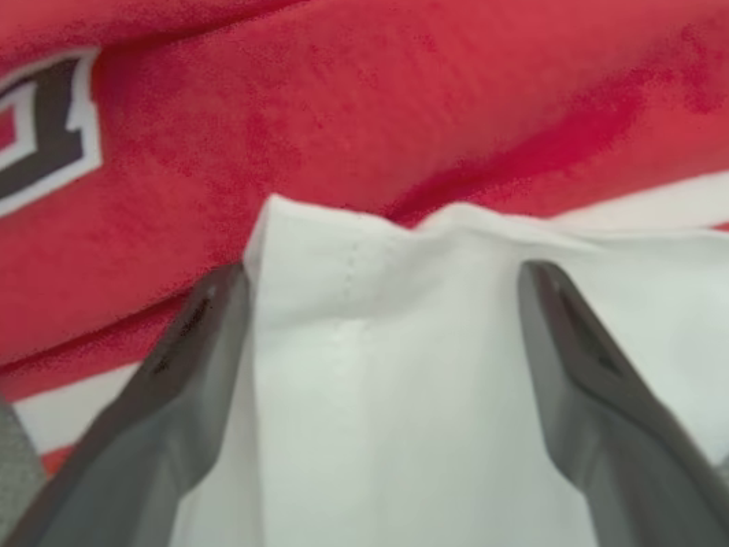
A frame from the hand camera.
Q1. Depth of pixel [709, 420] from the viewer? Measure in millimetres. Number only.
A1. 123

Q2. How far does pixel [666, 507] lie from the point of view of this shot? Measure in millimetres. Number only.
A2. 70

Q3. which one closer to camera, pixel [39, 395] or pixel [154, 501]?
A3. pixel [154, 501]

Q4. For the log: distance between pixel [128, 137] and pixel [666, 507]? Measure in millimetres. Number only.
A4. 80

